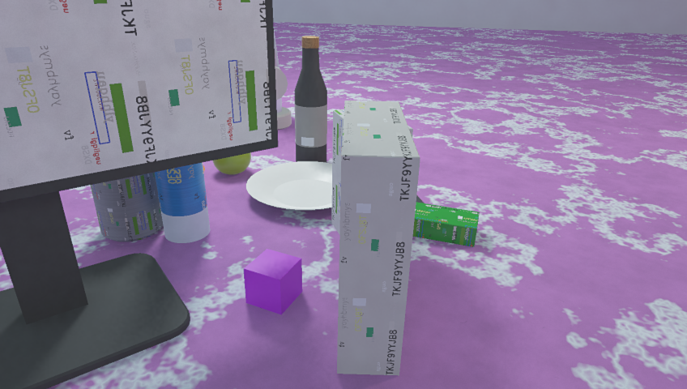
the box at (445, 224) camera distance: 62.3cm
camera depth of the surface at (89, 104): 41.0cm
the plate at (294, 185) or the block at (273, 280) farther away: the plate
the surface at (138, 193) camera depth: 59.5cm
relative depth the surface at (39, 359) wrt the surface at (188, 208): -18.6cm
